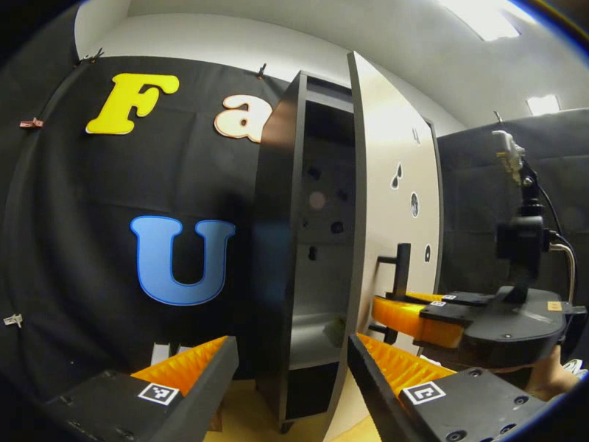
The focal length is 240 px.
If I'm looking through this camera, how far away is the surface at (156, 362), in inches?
14.4 inches
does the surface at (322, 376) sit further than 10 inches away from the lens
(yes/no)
Yes
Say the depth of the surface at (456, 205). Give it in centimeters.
107.9 centimeters
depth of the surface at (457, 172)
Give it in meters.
1.086 meters
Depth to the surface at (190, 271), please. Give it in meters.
0.664 meters
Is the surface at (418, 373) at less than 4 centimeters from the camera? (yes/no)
No
